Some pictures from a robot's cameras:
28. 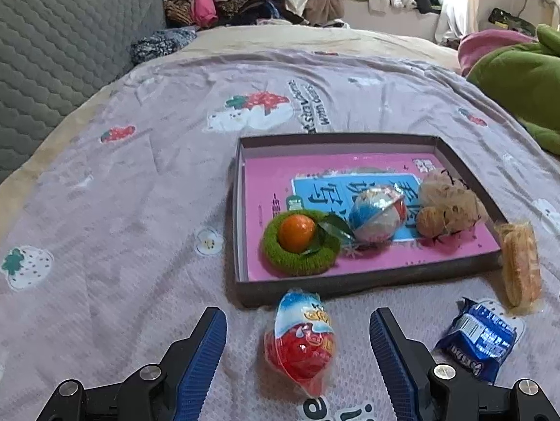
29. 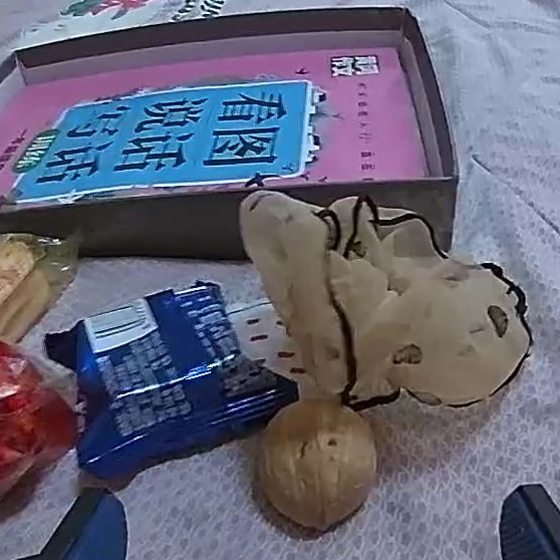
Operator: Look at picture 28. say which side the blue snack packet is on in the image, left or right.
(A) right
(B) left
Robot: (A)
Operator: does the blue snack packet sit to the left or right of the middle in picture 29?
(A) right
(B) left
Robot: (B)
